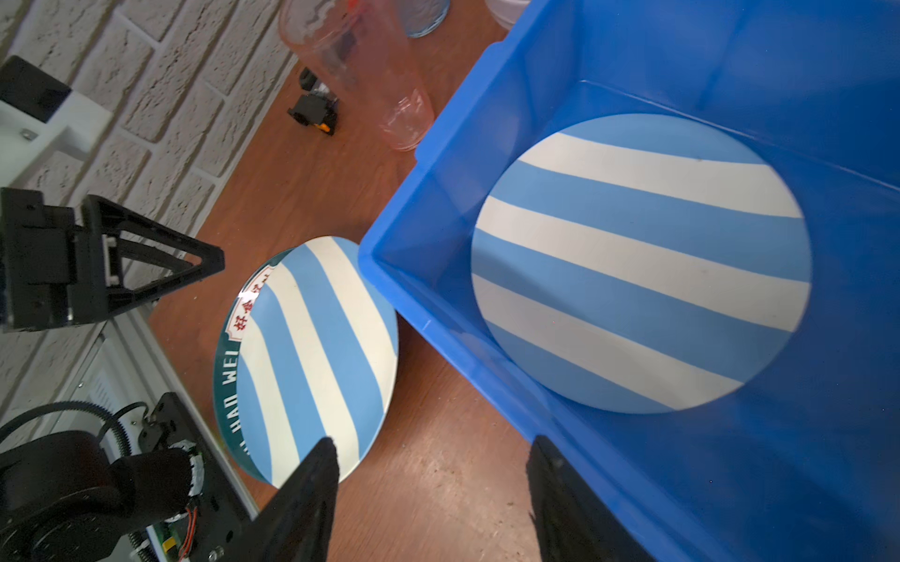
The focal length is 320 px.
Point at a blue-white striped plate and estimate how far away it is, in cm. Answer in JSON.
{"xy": [642, 258], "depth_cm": 21.4}
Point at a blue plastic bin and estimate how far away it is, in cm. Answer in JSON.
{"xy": [764, 475], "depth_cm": 17.5}
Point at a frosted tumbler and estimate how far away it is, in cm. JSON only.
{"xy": [345, 38], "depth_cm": 21.8}
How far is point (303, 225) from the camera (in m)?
0.376
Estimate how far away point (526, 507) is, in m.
0.219
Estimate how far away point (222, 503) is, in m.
0.314
